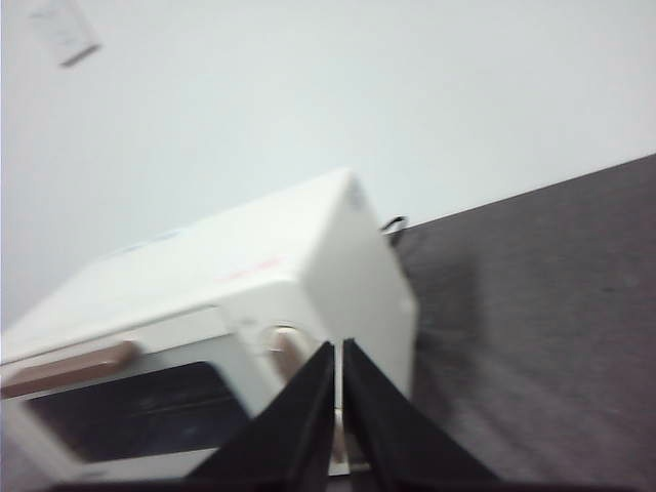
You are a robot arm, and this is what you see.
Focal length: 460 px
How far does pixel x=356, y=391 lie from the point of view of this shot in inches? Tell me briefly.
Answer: The depth at pixel x=356, y=391 is 3.7 in.
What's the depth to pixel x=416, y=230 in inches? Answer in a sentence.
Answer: From where the picture was taken, pixel x=416, y=230 is about 29.8 in away.
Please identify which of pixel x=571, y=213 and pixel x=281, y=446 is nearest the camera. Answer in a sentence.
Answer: In this photo, of pixel x=571, y=213 and pixel x=281, y=446, the one closer to the camera is pixel x=281, y=446.
